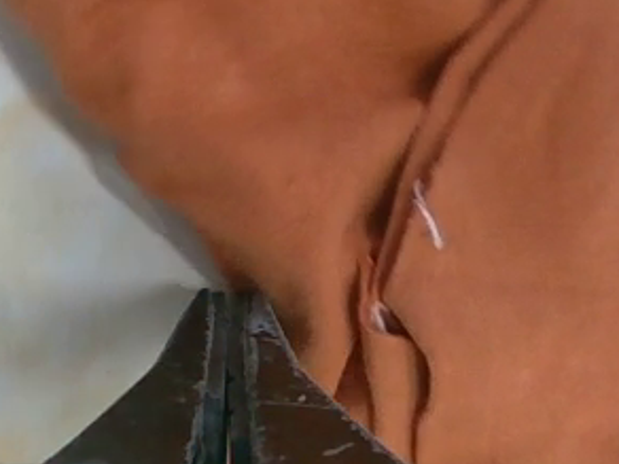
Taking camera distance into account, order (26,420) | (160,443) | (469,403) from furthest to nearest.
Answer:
(469,403)
(26,420)
(160,443)

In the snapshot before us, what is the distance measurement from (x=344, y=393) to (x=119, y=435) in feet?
0.242

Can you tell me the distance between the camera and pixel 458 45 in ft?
0.522

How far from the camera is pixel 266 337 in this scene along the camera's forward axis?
0.410 ft

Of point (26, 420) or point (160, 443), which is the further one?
point (26, 420)

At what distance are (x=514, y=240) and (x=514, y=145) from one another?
17 millimetres

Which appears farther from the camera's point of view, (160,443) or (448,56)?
(448,56)

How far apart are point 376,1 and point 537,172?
0.136 feet

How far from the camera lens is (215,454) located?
90 mm

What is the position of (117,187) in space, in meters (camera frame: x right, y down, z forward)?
(-0.031, -0.007, 0.146)

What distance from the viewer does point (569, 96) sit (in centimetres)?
16.4

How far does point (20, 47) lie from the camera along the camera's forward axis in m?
0.137

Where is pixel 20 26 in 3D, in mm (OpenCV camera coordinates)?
(-45, -32, 137)

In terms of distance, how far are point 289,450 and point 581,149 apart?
0.327ft

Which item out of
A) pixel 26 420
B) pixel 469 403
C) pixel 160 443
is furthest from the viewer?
pixel 469 403

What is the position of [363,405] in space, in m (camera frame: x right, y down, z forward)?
(0.009, 0.030, 0.159)

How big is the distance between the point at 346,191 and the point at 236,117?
0.86 inches

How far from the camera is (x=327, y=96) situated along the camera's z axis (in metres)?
0.152

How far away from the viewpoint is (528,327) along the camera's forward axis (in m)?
0.167

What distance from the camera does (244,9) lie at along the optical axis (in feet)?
0.478

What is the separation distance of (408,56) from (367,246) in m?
0.033

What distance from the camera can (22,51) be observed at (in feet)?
0.451

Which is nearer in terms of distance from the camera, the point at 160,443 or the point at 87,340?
the point at 160,443
